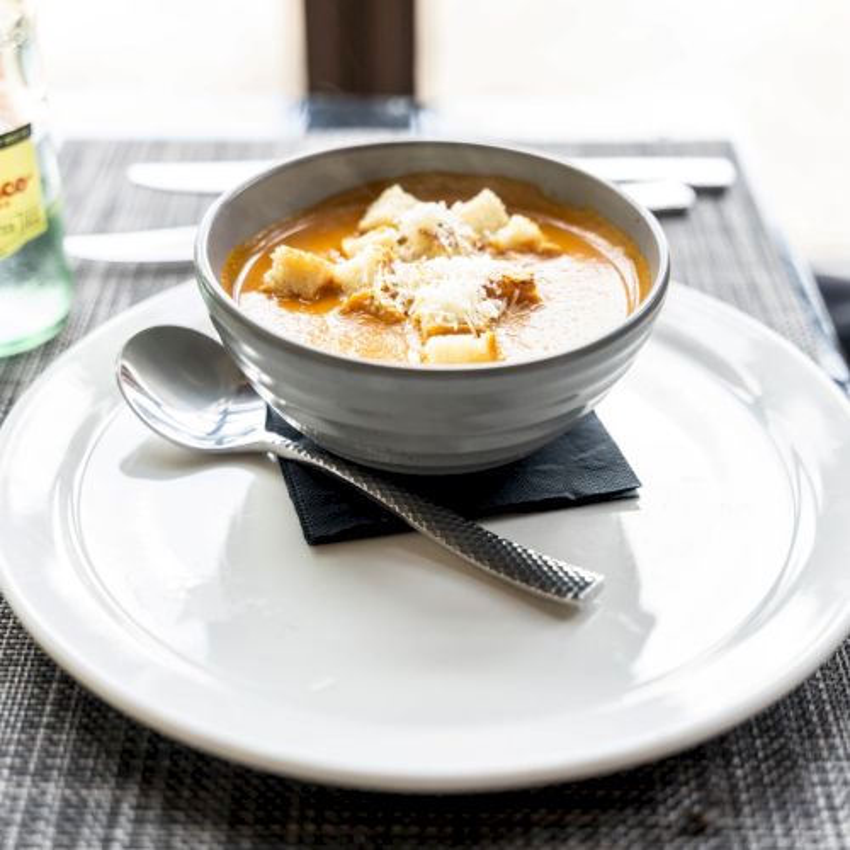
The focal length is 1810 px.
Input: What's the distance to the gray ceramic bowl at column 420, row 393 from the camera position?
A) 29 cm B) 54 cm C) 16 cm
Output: B)
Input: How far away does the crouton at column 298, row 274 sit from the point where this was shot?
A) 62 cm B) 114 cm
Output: A)
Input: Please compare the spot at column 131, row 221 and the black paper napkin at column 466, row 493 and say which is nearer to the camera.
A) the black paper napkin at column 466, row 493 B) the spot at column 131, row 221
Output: A)
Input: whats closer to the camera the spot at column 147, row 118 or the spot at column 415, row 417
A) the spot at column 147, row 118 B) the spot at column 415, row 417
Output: B)
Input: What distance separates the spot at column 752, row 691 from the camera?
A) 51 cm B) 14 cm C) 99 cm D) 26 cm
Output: A)
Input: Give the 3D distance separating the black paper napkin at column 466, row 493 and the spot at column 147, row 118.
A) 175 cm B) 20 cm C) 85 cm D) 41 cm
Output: D)
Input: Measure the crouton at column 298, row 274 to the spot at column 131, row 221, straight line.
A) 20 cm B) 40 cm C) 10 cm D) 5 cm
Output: A)
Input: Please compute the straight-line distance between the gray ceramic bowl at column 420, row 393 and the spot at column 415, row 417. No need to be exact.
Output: 1 cm
